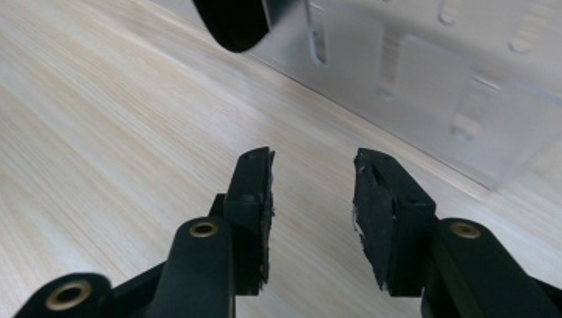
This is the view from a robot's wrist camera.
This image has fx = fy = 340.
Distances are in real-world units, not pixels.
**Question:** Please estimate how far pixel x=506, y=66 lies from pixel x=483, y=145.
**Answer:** ~0.069 m

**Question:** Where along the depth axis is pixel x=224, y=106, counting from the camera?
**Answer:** ~0.212 m

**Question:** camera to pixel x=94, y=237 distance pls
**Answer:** ~0.178 m

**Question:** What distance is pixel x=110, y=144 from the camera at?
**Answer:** ~0.206 m

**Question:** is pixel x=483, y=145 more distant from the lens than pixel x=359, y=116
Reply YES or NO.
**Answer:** NO

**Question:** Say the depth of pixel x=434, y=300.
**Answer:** ~0.071 m

